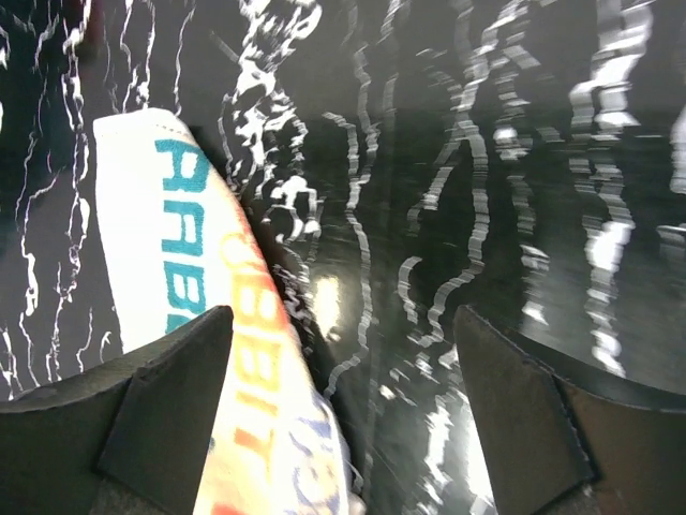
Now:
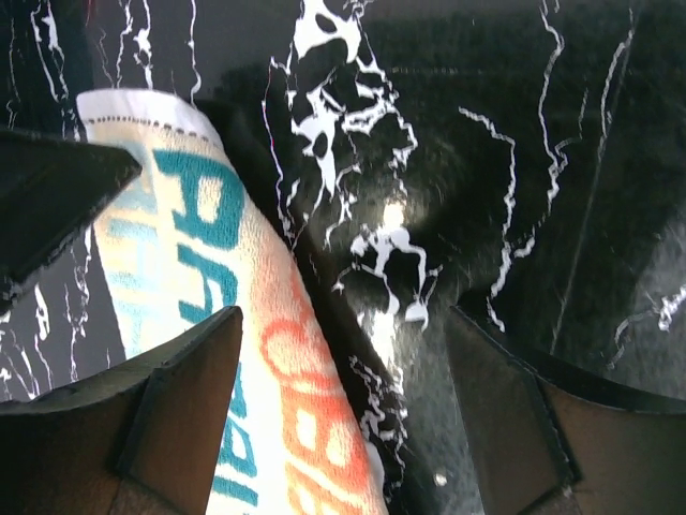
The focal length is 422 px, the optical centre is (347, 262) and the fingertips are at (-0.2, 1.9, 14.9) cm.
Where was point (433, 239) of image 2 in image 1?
[319, 182]
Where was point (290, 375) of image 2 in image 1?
[237, 265]
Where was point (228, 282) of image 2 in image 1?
[198, 212]
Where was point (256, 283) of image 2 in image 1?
[216, 211]
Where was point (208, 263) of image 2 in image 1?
[185, 204]
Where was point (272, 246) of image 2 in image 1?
[226, 191]
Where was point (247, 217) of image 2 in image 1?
[211, 175]
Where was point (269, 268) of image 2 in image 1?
[224, 203]
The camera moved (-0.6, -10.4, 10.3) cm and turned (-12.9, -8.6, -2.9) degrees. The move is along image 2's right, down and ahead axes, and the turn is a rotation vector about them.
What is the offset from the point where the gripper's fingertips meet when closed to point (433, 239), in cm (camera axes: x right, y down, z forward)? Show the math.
Same point in image 1: (319, 182)
Lens distortion: small
Corrected for the turn = (319, 182) rotated by (12.9, 8.6, 2.9) degrees = (390, 77)
Disparity in y = 77 - 239 = -162 px
Pixels from centre = 77 - 262 = -185 px
Depth = (focal length · move down - pixels from centre · move ahead) / disparity = (422 · (-10.4) - (-185) · 10.3) / (-162) = (-4388.8 - (-1905.5)) / (-162) = -2483.3 / (-162) = 15.3 cm
Right of the camera = (x - centre x) · depth / focal length = (433 - 347) · 15.3 / 422 = 3.1 cm
Down from the camera = (y - centre y) · depth / focal length = (239 - 262) · 15.3 / 422 = -0.8 cm
Offset = (right, down, depth) - fingertips = (3.1, -0.8, 15.3) - (-0.2, 1.9, 14.9) = (3.3, -2.7, 0.4) cm
Would the fingertips close on that exact spot? no
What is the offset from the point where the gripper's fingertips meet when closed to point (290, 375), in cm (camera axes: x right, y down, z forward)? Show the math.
Same point in image 1: (237, 265)
Lens distortion: small
Corrected for the turn = (237, 265) rotated by (12.9, 8.6, 2.9) degrees = (303, 166)
Disparity in y = 166 - 375 = -209 px
Pixels from centre = 166 - 262 = -96 px
Depth = (focal length · move down - pixels from centre · move ahead) / disparity = (422 · (-10.4) - (-96) · 10.3) / (-209) = (-4388.8 - (-988.8)) / (-209) = -3400 / (-209) = 16.3 cm
Right of the camera = (x - centre x) · depth / focal length = (290 - 347) · 16.3 / 422 = -2.2 cm
Down from the camera = (y - centre y) · depth / focal length = (375 - 262) · 16.3 / 422 = 4.4 cm
Offset = (right, down, depth) - fingertips = (-2.2, 4.4, 16.3) - (-0.2, 1.9, 14.9) = (-2.0, 2.5, 1.4) cm
Would the fingertips close on that exact spot? no
